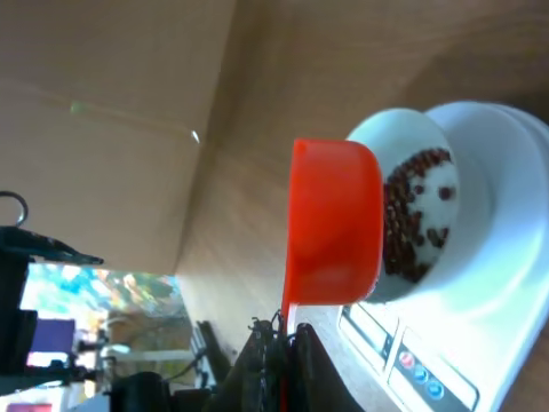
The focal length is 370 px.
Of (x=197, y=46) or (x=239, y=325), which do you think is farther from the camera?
(x=197, y=46)

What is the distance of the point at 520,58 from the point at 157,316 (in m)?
2.617

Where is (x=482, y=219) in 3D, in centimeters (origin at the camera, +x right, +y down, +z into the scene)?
(11.1, 0.7, 19.2)

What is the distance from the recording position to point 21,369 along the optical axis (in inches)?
12.65

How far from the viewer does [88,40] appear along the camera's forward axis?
0.829 metres

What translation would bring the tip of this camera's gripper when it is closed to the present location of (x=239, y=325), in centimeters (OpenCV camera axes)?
(-5.9, 15.5, 49.8)

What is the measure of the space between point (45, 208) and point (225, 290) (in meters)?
0.534

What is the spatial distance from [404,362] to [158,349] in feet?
7.968

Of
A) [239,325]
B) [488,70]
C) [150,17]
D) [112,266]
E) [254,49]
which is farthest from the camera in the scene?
[112,266]

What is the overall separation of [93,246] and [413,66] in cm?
89.9

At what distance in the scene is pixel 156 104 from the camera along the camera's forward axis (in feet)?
3.015

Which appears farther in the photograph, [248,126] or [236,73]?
[236,73]

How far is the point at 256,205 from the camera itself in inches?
23.96

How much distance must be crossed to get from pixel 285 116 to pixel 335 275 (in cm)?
49.4

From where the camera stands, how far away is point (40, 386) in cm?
31.9

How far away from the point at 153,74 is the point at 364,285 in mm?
915

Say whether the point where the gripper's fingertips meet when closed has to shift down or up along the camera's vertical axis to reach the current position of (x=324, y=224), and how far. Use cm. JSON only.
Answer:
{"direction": "up", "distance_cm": 3.0}

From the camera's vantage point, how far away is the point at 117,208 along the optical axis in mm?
964

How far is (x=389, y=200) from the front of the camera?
0.270 metres

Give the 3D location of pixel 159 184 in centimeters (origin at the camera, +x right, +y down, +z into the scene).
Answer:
(-29.9, -5.5, 98.5)

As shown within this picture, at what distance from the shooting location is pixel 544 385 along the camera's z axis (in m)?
0.201

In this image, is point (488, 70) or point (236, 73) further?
point (236, 73)

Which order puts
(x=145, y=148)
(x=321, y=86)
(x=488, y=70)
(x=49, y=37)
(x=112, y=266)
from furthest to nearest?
(x=112, y=266) → (x=145, y=148) → (x=49, y=37) → (x=321, y=86) → (x=488, y=70)

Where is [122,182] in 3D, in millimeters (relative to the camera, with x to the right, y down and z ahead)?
(-380, -59, 949)

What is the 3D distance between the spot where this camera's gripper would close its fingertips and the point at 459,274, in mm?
152

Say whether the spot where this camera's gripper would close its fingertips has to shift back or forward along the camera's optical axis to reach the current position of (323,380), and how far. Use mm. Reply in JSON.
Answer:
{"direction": "back", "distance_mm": 32}

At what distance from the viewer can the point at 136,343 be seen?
2.375 m
